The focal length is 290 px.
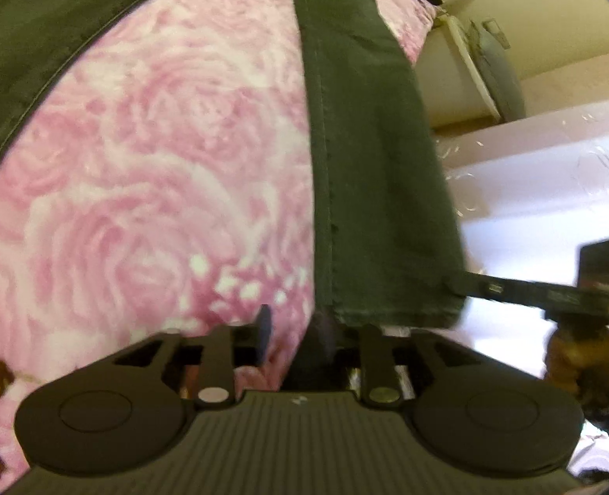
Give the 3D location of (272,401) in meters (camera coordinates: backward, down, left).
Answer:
(-0.063, 0.036, 0.008)

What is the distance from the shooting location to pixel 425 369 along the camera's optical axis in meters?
0.073

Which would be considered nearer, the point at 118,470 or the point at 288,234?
the point at 118,470

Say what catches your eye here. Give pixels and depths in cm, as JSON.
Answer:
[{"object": "plush pink blanket", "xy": [156, 180], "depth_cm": 17.8}]

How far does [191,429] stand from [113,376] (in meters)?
0.029

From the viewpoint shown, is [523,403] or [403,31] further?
[403,31]

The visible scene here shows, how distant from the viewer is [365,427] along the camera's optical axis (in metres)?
0.053

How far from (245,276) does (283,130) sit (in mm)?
133

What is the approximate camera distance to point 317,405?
0.201 ft

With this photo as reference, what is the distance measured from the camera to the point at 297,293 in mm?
229

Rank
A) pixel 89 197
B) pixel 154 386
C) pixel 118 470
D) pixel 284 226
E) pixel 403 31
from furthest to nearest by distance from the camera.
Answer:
pixel 403 31, pixel 284 226, pixel 89 197, pixel 154 386, pixel 118 470

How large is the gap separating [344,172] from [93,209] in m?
0.210

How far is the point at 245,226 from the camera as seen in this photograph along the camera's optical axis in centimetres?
21.3

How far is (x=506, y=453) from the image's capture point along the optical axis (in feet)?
0.120

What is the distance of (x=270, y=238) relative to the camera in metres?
0.223

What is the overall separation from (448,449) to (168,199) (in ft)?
0.646

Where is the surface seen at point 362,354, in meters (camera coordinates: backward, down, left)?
(-0.085, 0.033, -0.018)

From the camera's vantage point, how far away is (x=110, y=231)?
0.155 meters
